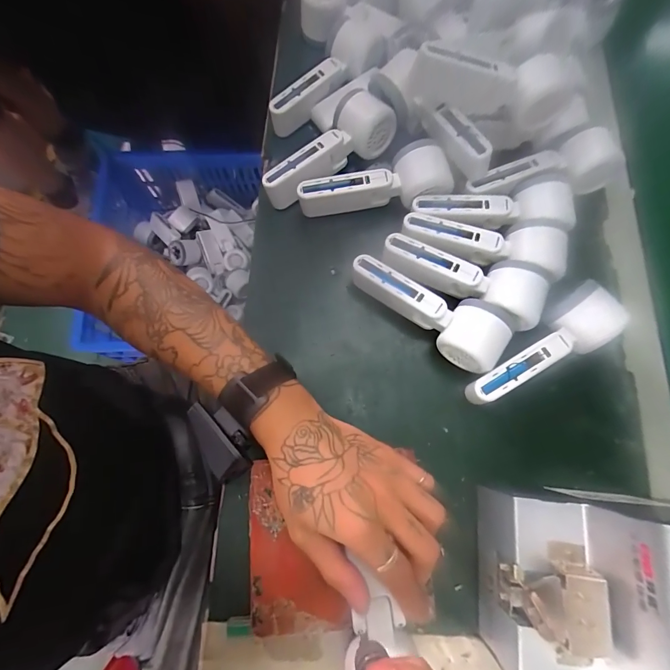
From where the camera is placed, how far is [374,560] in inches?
9.64

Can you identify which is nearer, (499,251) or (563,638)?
(563,638)

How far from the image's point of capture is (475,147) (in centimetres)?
35.2

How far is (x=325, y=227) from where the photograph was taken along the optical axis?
1.371 feet

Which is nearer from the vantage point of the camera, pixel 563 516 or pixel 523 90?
pixel 563 516

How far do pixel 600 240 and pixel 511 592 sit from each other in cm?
35.5

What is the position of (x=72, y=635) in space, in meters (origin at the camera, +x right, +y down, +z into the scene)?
(-0.236, 0.270, 0.327)

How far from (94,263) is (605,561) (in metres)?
0.446

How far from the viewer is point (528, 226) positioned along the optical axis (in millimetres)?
362

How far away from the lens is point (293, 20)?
43.7 cm

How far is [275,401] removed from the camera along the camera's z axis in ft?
0.938

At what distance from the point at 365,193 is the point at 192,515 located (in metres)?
0.426

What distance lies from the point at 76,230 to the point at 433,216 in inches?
12.69

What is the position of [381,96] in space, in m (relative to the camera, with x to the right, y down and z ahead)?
(0.049, -0.250, 0.381)

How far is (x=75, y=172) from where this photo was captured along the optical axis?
3.550 ft

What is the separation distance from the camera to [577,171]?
0.381m

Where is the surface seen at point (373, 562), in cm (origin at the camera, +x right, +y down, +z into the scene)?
(2.6, 15.3, 24.5)

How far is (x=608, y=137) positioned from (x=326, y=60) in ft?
1.002

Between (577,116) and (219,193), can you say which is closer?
(577,116)

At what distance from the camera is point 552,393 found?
367mm

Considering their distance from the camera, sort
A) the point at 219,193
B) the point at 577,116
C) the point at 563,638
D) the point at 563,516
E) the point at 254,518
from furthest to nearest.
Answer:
the point at 219,193 → the point at 577,116 → the point at 254,518 → the point at 563,516 → the point at 563,638

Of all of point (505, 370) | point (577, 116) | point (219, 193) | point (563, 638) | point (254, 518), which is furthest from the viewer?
point (219, 193)

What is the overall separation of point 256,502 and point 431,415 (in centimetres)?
18.3
